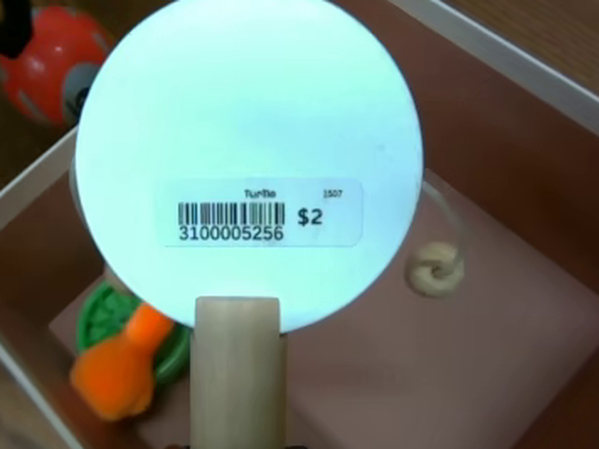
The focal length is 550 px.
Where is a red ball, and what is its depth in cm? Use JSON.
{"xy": [47, 78], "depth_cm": 26.0}
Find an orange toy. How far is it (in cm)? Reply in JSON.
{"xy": [111, 375], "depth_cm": 20.7}
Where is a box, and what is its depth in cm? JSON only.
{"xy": [485, 401], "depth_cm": 23.2}
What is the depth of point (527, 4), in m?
0.299
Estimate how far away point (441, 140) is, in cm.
24.9
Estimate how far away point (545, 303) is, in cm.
24.3
